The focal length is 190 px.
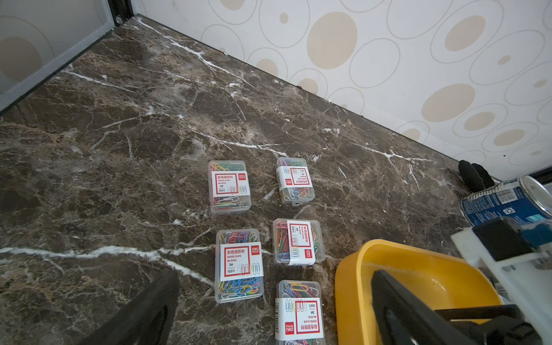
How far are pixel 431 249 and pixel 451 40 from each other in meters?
0.389

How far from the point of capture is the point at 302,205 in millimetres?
312

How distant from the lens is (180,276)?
0.214m

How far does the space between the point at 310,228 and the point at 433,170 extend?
434 mm

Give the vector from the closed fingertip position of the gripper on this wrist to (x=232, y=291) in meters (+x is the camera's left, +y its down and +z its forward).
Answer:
(0.044, 0.069, 0.110)

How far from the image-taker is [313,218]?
307 mm

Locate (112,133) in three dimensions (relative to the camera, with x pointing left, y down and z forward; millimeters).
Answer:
(219, -49, 262)

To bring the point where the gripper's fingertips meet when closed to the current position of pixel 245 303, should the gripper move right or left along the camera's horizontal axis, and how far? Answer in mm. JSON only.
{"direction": "left", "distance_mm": 33}

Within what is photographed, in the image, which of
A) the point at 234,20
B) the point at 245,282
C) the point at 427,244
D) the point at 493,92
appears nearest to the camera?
the point at 245,282

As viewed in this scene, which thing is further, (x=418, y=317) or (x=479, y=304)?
(x=479, y=304)

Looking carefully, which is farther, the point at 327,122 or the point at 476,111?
the point at 476,111

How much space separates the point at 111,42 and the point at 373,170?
21.33 inches

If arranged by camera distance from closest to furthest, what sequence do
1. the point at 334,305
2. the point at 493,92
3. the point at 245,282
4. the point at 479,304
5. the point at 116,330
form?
the point at 116,330
the point at 245,282
the point at 334,305
the point at 479,304
the point at 493,92

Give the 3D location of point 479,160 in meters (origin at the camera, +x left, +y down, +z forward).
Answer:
(-0.647, -0.033, 0.605)

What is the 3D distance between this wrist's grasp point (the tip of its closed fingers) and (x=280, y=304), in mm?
147

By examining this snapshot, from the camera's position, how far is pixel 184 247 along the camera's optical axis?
8.98 inches

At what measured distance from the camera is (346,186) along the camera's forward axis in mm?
365

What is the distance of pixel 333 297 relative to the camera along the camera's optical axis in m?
0.259

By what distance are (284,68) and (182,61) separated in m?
0.227

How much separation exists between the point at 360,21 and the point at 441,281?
470 mm

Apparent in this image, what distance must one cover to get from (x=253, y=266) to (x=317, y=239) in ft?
0.313

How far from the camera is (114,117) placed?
0.274 meters

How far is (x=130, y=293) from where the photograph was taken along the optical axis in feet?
0.634

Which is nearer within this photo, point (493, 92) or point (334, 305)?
point (334, 305)

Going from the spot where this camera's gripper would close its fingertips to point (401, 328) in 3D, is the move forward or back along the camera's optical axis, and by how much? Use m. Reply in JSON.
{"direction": "back", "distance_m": 0.018}

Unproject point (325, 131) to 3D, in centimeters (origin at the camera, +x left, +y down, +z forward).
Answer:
(-11.2, -8.3, 41.9)

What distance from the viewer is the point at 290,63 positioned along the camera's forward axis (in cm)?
46.0
